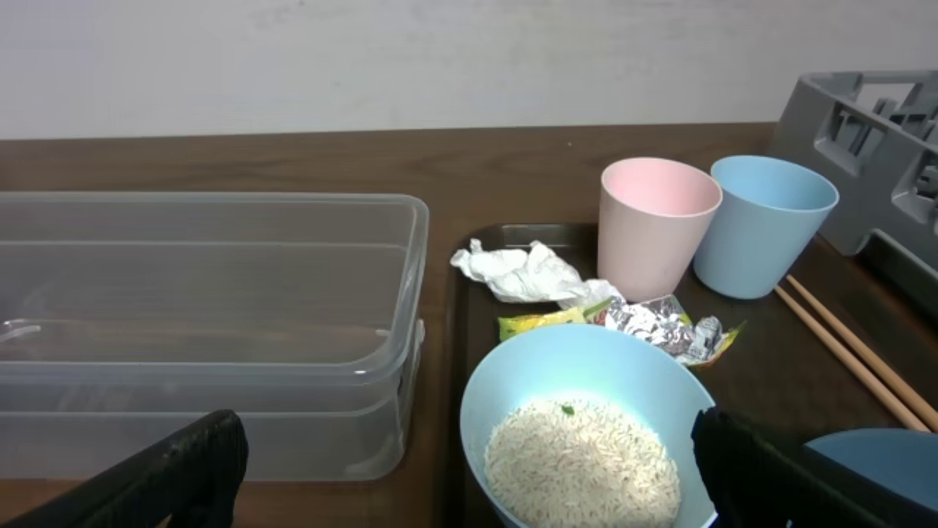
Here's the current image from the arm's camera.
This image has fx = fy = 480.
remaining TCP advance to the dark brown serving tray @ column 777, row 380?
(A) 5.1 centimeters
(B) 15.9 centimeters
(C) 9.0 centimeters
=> B
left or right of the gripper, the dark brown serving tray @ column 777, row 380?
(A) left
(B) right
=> B
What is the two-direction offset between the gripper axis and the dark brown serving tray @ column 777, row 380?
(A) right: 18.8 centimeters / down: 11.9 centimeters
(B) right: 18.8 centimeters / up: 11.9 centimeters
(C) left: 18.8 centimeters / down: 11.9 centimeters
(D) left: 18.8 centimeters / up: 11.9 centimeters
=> A
